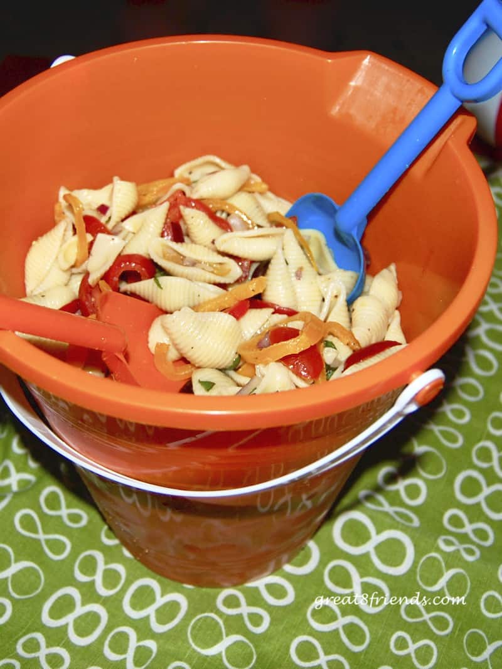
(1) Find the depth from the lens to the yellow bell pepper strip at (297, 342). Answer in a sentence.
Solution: Along the camera's viewing axis, the yellow bell pepper strip at (297, 342) is 402 millimetres out.
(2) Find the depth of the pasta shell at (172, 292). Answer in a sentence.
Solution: Along the camera's viewing axis, the pasta shell at (172, 292) is 430 millimetres out.
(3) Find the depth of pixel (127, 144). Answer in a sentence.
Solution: Along the camera's viewing axis, pixel (127, 144) is 463 millimetres out.
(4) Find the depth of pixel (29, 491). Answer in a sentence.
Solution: Along the camera's viewing axis, pixel (29, 491) is 479 millimetres out.
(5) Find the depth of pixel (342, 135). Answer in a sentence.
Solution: Along the camera's viewing axis, pixel (342, 135) is 457 millimetres out.
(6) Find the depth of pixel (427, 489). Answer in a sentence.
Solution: Along the camera's viewing axis, pixel (427, 489) is 488 millimetres out.
